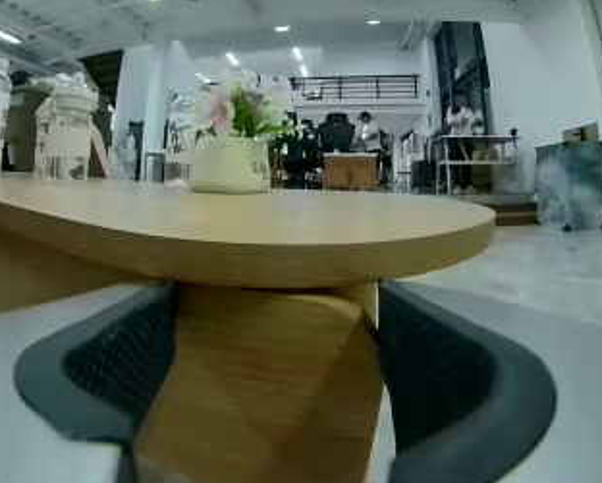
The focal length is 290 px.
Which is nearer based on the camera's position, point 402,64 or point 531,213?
point 531,213

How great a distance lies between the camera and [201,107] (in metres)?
0.33

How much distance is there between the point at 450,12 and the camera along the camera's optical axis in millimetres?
2825

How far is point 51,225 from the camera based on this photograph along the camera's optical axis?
109 millimetres

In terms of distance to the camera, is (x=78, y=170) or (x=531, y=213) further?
(x=531, y=213)

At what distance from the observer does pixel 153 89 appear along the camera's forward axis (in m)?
3.58

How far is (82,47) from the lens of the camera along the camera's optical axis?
11.328ft

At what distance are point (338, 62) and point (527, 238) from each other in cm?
482.5

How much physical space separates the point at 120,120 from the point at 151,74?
3.138ft

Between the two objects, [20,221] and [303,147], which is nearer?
[20,221]

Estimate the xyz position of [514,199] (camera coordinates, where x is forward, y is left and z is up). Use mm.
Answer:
(3081, -2502, 331)

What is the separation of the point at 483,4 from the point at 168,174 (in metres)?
4.50

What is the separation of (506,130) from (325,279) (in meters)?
4.90

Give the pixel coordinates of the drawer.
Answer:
(255,410)

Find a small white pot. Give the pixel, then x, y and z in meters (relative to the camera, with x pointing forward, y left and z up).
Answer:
(230,163), at (0.366, 0.093, 0.100)

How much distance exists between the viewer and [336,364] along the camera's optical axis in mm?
113

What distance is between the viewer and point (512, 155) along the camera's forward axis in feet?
11.77

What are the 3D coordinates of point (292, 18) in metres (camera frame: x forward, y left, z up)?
(3.124, 0.067, 2.932)

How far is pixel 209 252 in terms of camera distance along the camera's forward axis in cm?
9.7
